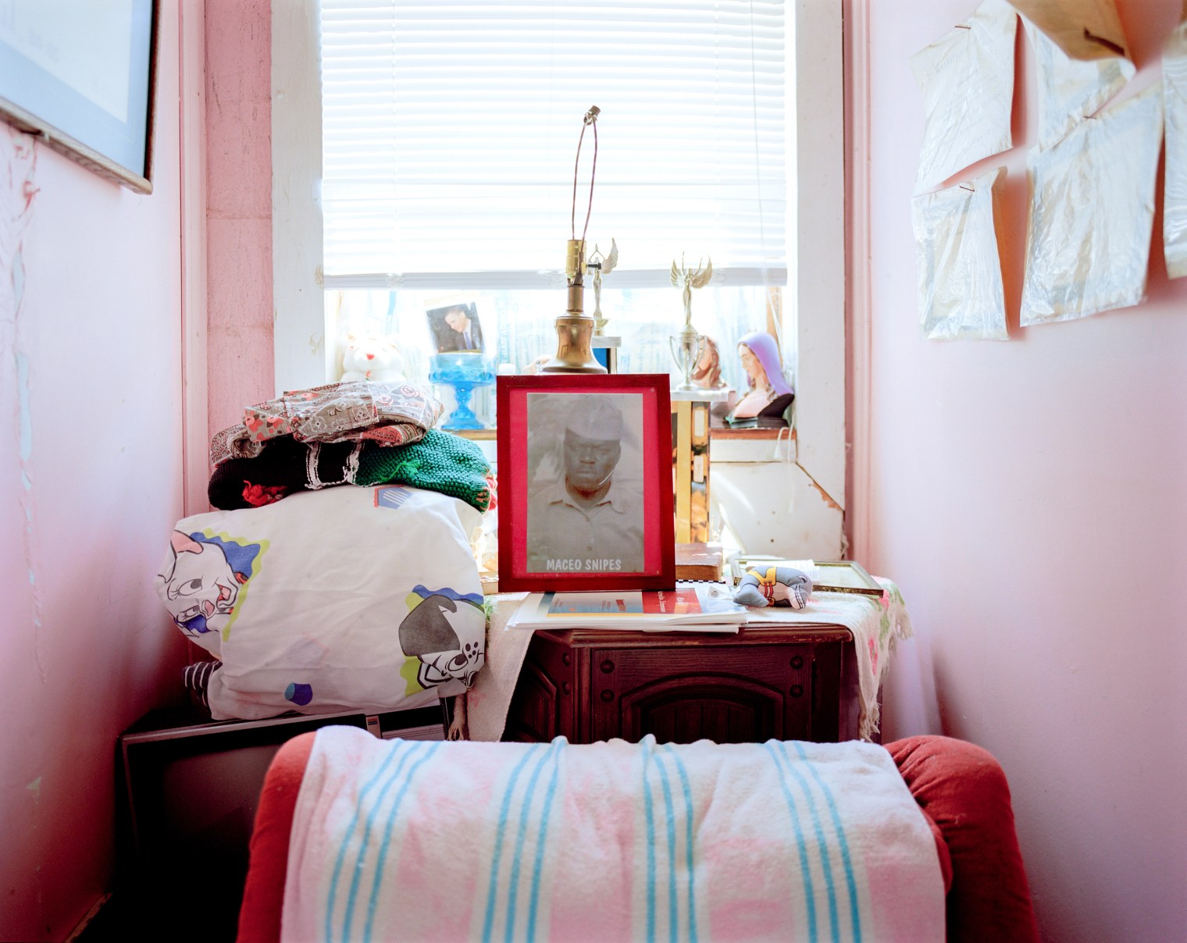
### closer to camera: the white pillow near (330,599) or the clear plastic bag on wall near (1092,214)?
the clear plastic bag on wall

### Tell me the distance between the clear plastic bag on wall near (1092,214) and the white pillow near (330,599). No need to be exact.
130 centimetres

